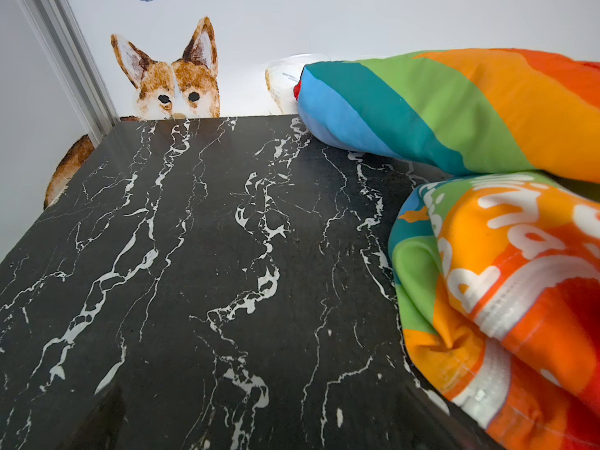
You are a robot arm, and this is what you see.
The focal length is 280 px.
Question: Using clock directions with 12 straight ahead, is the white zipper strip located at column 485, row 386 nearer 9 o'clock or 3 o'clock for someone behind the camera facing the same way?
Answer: 3 o'clock

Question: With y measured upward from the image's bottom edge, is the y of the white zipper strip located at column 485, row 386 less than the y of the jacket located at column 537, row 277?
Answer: yes

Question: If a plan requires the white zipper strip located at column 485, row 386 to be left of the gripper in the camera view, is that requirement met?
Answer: no

